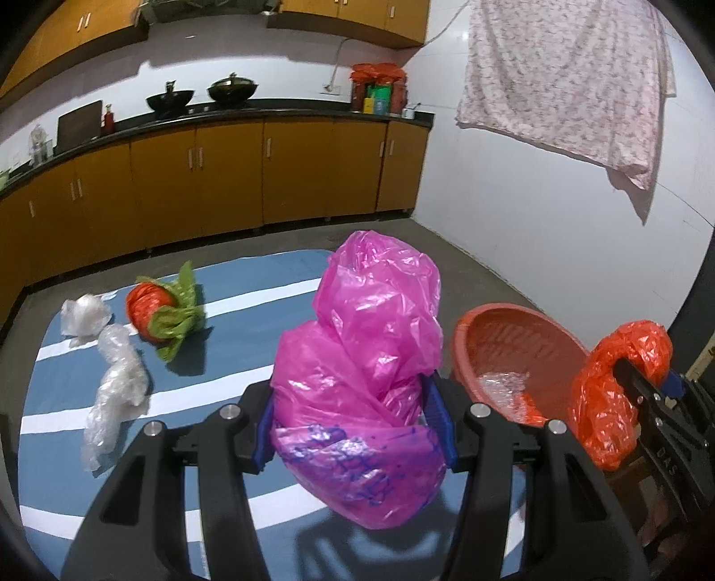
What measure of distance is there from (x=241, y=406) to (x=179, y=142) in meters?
1.543

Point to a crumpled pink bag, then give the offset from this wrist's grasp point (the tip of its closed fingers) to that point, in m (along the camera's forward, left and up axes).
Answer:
[367, 358], offset (-0.034, -0.004, 0.011)

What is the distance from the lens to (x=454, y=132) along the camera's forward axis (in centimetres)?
152.5

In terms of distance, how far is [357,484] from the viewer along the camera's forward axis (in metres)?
0.070

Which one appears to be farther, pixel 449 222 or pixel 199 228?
pixel 449 222

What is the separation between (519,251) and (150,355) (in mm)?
1648

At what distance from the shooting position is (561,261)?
1.133m

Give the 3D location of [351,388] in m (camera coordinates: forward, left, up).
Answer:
(0.088, 0.001, -0.032)

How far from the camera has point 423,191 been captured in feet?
6.393

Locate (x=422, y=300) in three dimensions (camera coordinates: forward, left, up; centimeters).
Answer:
(11.4, -2.8, -0.3)

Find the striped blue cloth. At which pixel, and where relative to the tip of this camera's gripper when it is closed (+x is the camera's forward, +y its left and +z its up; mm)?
[233,358], offset (151, 138, -39)

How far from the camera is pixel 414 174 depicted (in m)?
1.880

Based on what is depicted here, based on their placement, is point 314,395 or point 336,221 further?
point 336,221

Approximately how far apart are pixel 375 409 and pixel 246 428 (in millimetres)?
43

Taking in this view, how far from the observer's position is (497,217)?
4.735 feet

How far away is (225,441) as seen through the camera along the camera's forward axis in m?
0.060

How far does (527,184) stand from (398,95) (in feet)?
4.010

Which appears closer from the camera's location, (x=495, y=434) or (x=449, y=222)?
(x=495, y=434)

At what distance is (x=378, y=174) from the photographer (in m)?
1.751
